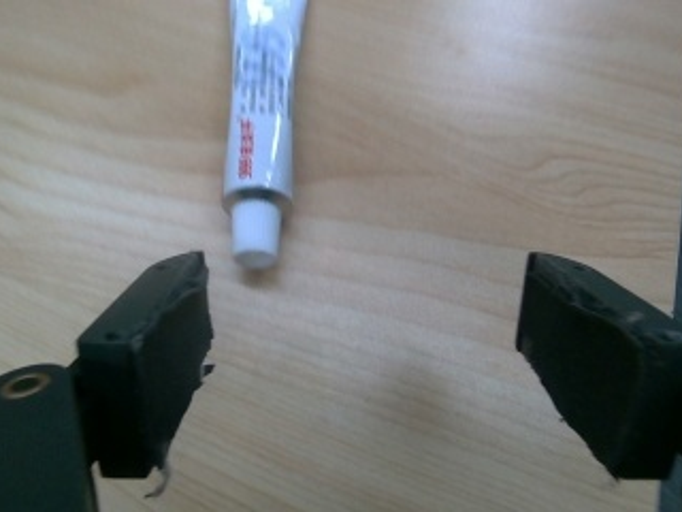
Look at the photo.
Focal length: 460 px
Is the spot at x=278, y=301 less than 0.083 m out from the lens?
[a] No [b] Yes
[a] No
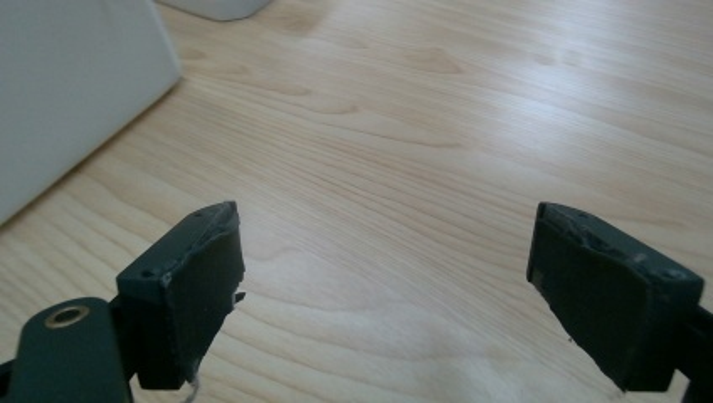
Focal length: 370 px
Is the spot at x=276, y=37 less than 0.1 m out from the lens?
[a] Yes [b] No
[b] No
